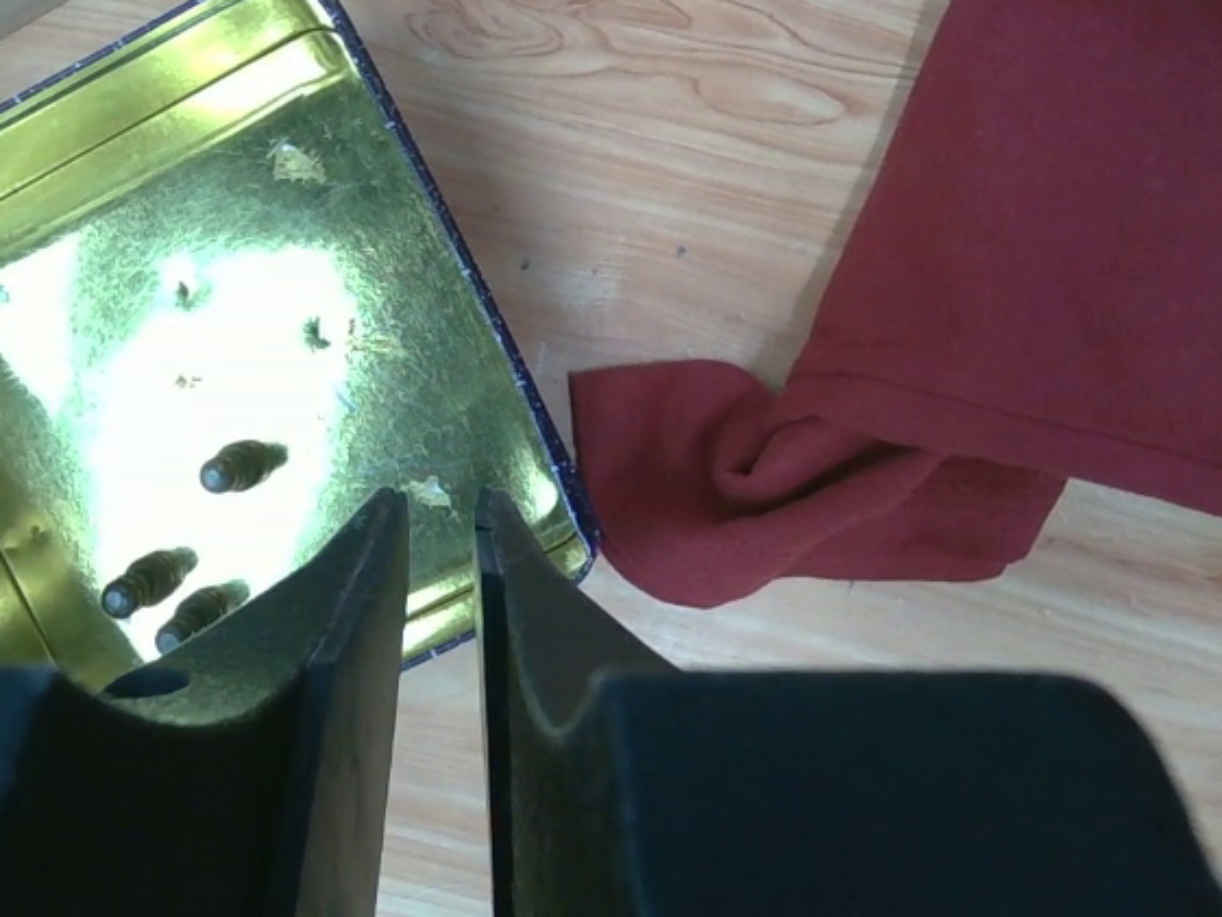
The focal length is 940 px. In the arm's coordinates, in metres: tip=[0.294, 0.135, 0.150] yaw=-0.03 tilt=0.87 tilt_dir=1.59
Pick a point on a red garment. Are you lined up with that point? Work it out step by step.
Red garment: pixel (1118, 306)
Spot straight below the gripper: (482, 457)
Error right in the picture ≈ 0.148 m
Error up in the picture ≈ 0.039 m
Picture right, in the arm's axes = (cos(yaw), sin(yaw)) = (cos(-0.03), sin(-0.03)) = (1.000, -0.030)
Picture up, in the arm's axes = (-sin(yaw), cos(yaw)) = (0.030, 1.000)
Move = error right × picture right + error up × picture up = 0.148 × (1.000, -0.030) + 0.039 × (0.030, 1.000) = (0.149, 0.035) m
New position = tip + move = (0.294, 0.135) + (0.149, 0.035) = (0.443, 0.170) m
Length of the move = √(0.149² + 0.035²) = 0.153 m
Lined up (within 0.02 m)? 0.153 ≥ 0.02, so no
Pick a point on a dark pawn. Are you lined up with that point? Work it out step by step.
Dark pawn: pixel (155, 573)
Spot straight below the gripper: (482, 457)
Error right in the picture ≈ -0.096 m
Error up in the picture ≈ -0.035 m
Picture right, in the arm's axes = (cos(yaw), sin(yaw)) = (cos(-0.03), sin(-0.03)) = (1.000, -0.030)
Picture up, in the arm's axes = (-sin(yaw), cos(yaw)) = (0.030, 1.000)
Move = error right × picture right + error up × picture up = -0.096 × (1.000, -0.030) + (-0.035) × (0.030, 1.000) = (-0.097, -0.032) m
New position = tip + move = (0.294, 0.135) + (-0.097, -0.032) = (0.197, 0.103) m
Length of the move = √((-0.097)² + (-0.032)²) = 0.102 m
Lined up (within 0.02 m)? 0.102 ≥ 0.02, so no
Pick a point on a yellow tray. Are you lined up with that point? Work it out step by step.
Yellow tray: pixel (155, 275)
Spot straight below the gripper: (482, 457)
Error right in the picture ≈ -0.099 m
Error up in the picture ≈ 0.053 m
Picture right, in the arm's axes = (cos(yaw), sin(yaw)) = (cos(-0.03), sin(-0.03)) = (1.000, -0.030)
Picture up, in the arm's axes = (-sin(yaw), cos(yaw)) = (0.030, 1.000)
Move = error right × picture right + error up × picture up = -0.099 × (1.000, -0.030) + 0.053 × (0.030, 1.000) = (-0.097, 0.056) m
New position = tip + move = (0.294, 0.135) + (-0.097, 0.056) = (0.197, 0.191) m
Length of the move = √((-0.097)² + 0.056²) = 0.112 m
Lined up (within 0.02 m)? 0.112 ≥ 0.02, so no
